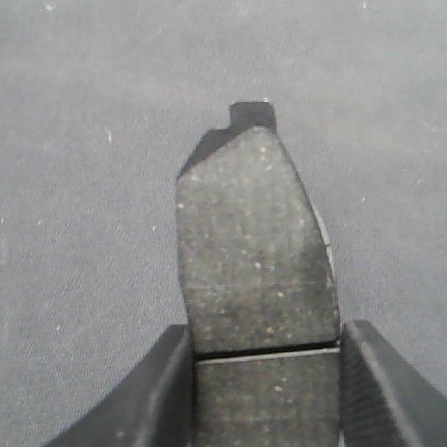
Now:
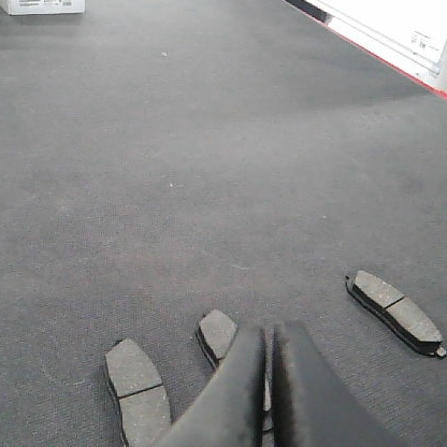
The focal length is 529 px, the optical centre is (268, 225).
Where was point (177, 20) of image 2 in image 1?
out of view
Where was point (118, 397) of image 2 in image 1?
hidden
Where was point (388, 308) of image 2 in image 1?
out of view
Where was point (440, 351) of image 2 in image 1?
out of view
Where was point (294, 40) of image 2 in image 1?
out of view
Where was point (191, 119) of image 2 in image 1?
out of view
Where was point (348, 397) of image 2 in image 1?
on the gripper
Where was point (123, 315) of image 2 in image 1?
[293, 155]
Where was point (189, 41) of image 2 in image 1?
out of view
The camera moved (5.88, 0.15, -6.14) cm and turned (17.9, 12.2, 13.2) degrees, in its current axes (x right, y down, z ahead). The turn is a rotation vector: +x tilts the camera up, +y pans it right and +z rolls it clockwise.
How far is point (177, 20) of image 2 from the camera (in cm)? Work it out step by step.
Match in image 1: out of view, so can't triangulate
Depth by eye ≈ 109.7 cm
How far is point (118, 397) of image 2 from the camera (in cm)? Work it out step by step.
Match in image 1: hidden, so can't triangulate
Depth by eye ≈ 37.4 cm
